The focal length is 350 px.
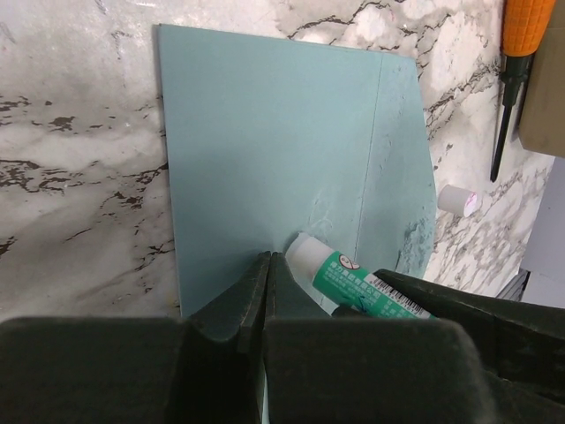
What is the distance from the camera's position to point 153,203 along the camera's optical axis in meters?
0.112

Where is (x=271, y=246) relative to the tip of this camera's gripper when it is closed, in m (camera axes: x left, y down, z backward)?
(-0.001, -0.005, -0.004)

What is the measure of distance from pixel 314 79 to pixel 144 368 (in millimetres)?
133

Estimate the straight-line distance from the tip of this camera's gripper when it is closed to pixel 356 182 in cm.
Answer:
6.5

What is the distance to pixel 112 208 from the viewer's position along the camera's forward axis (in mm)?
103

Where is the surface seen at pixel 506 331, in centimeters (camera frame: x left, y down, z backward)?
(-7.9, 4.1, -12.2)

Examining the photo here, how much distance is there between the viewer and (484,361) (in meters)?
0.136

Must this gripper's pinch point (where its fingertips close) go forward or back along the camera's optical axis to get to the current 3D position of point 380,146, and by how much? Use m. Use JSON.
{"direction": "forward", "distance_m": 0.036}

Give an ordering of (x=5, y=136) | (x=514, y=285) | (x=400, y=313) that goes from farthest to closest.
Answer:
(x=514, y=285), (x=400, y=313), (x=5, y=136)

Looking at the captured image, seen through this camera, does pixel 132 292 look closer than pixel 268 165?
Yes

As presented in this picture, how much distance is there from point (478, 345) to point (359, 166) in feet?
0.314

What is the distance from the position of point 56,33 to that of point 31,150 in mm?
29

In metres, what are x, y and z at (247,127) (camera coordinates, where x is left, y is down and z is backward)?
(0.014, -0.032, -0.126)

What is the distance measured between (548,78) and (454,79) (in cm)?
14.1

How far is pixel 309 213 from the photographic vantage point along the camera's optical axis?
16.3 cm

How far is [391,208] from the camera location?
8.37 inches

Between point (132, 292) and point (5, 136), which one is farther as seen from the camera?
point (132, 292)

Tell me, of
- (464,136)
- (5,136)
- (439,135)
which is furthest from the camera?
(464,136)

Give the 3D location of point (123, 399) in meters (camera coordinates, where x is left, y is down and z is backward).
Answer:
(0.014, 0.015, -0.029)

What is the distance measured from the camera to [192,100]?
10.9 centimetres

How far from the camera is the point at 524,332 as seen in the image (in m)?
0.117

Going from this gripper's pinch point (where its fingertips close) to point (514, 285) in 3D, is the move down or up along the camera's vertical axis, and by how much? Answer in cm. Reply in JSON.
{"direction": "down", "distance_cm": 10.2}

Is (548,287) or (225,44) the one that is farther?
(548,287)

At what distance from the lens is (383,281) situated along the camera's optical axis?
153 mm

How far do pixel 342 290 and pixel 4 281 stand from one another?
0.112 metres

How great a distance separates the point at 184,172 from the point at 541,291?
27.95 inches

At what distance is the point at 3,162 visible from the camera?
83 millimetres
